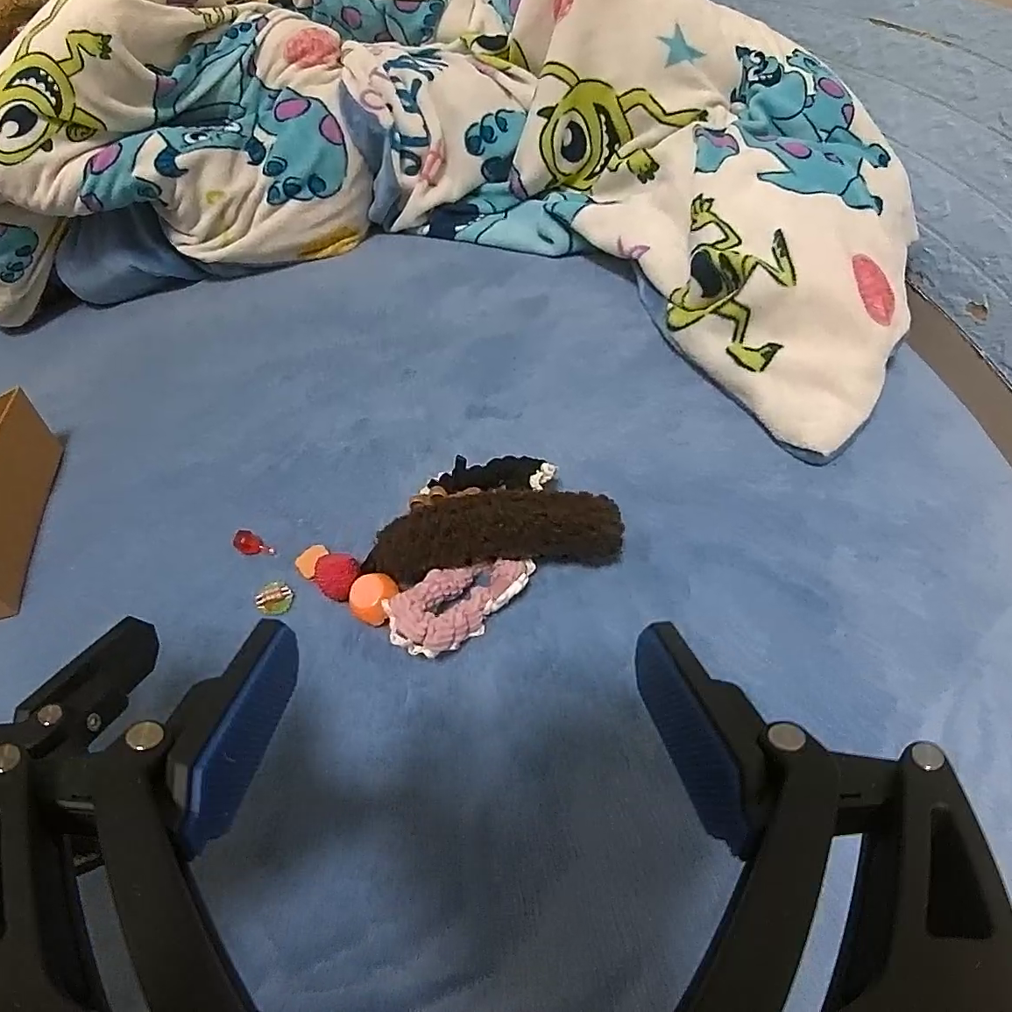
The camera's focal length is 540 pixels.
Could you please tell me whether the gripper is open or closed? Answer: It's open.
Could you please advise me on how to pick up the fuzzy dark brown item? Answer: Grip it gently around its middle and lift it slowly so that it doesn't drag the small things touching it.
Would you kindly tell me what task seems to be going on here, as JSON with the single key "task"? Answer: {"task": "picking up or sorting small accessories from a blue surface"}
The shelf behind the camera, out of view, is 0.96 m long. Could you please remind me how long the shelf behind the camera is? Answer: The shelf behind the camera is 0.96 m long.
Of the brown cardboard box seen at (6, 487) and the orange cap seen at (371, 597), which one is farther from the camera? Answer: The brown cardboard box
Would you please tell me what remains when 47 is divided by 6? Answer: The remainder is 5, since 6 times 7 is 42.
